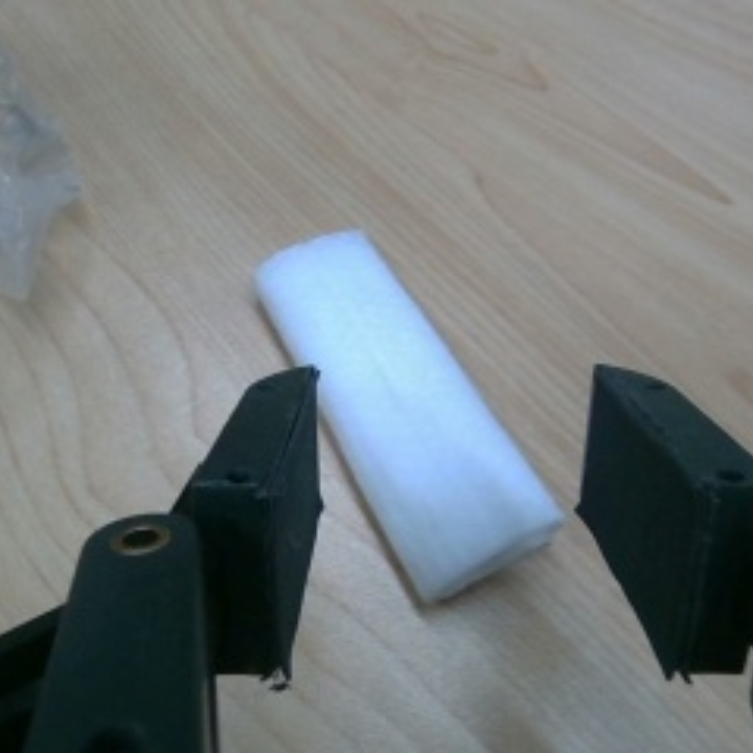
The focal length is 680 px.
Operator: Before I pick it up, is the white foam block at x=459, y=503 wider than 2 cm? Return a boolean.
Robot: true
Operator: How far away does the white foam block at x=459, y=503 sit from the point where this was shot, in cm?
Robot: Close to 13.1 cm.
